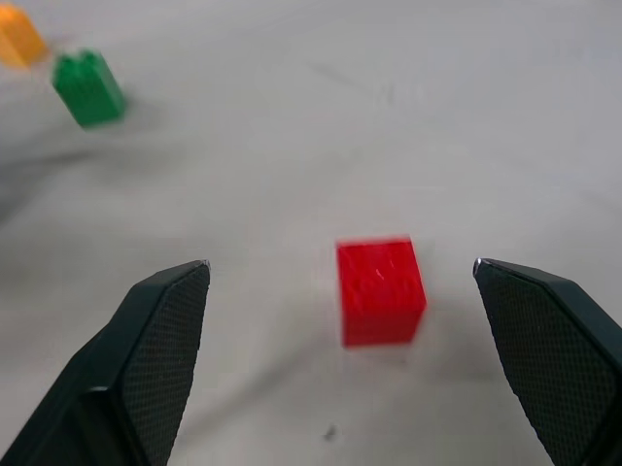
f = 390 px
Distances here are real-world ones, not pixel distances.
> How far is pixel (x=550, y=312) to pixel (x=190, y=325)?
The Euclidean distance from pixel (x=550, y=312) to pixel (x=190, y=325) measures 7.3 cm.
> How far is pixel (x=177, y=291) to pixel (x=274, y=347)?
The Euclidean distance from pixel (x=177, y=291) to pixel (x=274, y=347) measures 8.6 cm.
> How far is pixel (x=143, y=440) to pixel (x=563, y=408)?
The Euclidean distance from pixel (x=143, y=440) to pixel (x=563, y=408) measures 7.3 cm.
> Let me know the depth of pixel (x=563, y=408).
The range from the camera to pixel (x=563, y=408) is 6.8 cm.
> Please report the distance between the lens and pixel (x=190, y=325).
Pixel (x=190, y=325) sits 8.6 cm from the camera.
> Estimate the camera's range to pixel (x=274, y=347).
Pixel (x=274, y=347) has a depth from the camera of 15.6 cm.
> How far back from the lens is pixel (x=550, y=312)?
The camera's distance to pixel (x=550, y=312) comes out to 7.2 cm.
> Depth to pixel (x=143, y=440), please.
The camera is separated from pixel (x=143, y=440) by 6.2 cm.
